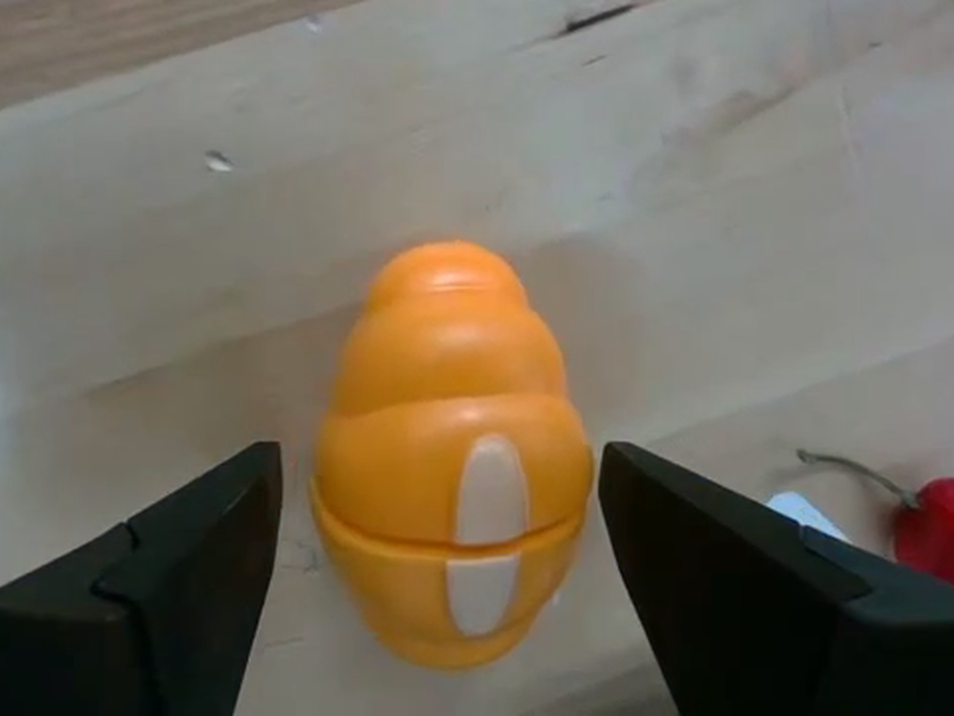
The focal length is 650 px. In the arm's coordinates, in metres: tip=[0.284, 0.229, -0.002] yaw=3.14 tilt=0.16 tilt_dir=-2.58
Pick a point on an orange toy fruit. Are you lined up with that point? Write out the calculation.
Orange toy fruit: at (452, 454)
Where the gripper would land: (454, 476)
Error right in the image ≈ -0.005 m
Error up in the image ≈ 0.013 m
Image right, in the arm's axes = (cos(yaw), sin(yaw)) = (cos(3.14), sin(3.14)) = (-1.000, 0.002)
Image up, in the arm's axes = (-sin(yaw), cos(yaw)) = (-0.002, -1.000)
Move = error right × image right + error up × image up = -0.005 × (-1.000, 0.002) + 0.013 × (-0.002, -1.000) = (0.005, -0.013) m
New position = tip + move = (0.284, 0.229) + (0.005, -0.013) = (0.289, 0.216) m
Length of the move = √(0.005² + (-0.013)²) = 0.014 m
Lined up (within 0.02 m)? 0.014 < 0.02, so yes
